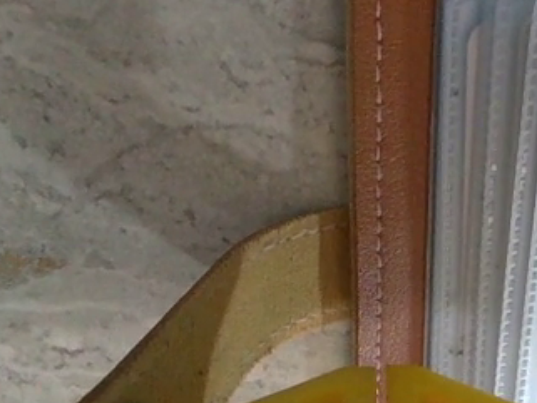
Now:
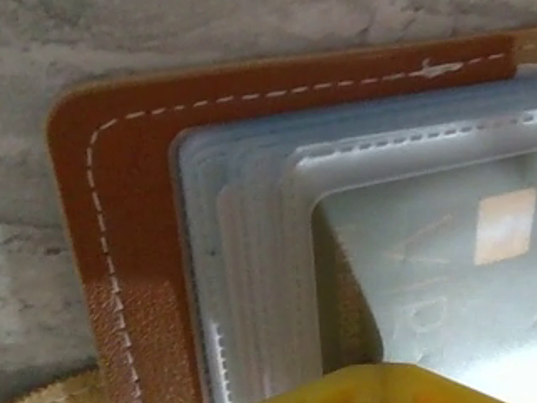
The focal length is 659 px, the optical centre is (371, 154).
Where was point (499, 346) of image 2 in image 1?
out of view
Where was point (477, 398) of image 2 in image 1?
on the gripper
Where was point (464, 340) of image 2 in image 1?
out of view
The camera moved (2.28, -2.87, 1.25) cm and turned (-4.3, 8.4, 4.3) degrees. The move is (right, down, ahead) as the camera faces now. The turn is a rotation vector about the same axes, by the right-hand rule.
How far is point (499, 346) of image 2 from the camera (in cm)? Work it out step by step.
Match in image 1: out of view, so can't triangulate
Depth ≈ 9.9 cm
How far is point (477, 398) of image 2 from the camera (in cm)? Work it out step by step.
Match in image 1: it moves with the camera, so can't triangulate
Depth ≈ 7.8 cm
